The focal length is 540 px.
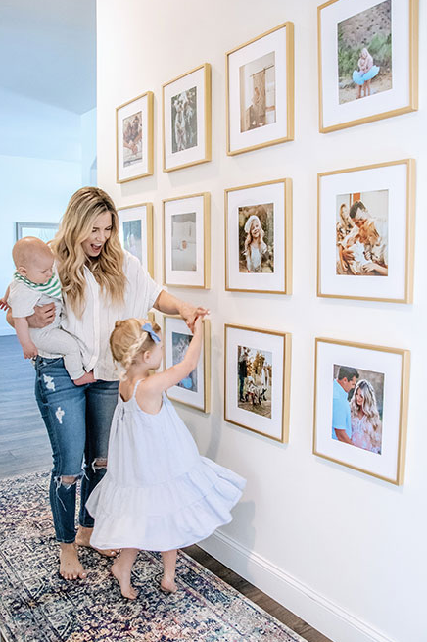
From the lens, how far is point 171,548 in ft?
6.26

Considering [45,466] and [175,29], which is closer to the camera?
[175,29]

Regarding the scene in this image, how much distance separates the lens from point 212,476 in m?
2.04

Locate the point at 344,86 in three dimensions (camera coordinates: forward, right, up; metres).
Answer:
(1.61, 0.39, 0.71)

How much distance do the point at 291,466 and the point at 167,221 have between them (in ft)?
4.02

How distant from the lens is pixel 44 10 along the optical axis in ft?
11.8

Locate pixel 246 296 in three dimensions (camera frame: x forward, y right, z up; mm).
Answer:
(2087, 128, 95)

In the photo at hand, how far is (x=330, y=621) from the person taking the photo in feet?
5.92

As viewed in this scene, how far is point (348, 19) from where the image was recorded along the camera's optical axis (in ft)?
5.15

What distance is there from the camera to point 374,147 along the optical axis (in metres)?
1.56

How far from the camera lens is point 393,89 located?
1459mm

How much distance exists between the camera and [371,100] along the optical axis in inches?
60.1

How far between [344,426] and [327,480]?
0.74 feet

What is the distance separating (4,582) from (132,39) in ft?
8.32

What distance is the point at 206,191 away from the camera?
225cm

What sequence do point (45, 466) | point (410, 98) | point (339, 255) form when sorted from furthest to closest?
1. point (45, 466)
2. point (339, 255)
3. point (410, 98)

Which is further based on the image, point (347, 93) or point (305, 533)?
point (305, 533)

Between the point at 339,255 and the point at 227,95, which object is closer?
the point at 339,255

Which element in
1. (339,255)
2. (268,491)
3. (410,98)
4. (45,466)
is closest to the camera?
(410,98)

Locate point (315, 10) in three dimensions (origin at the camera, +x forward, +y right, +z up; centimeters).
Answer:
(170, 33, 99)

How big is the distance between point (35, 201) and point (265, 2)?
8.45m

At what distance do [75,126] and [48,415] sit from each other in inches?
234

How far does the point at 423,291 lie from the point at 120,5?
2.25 metres
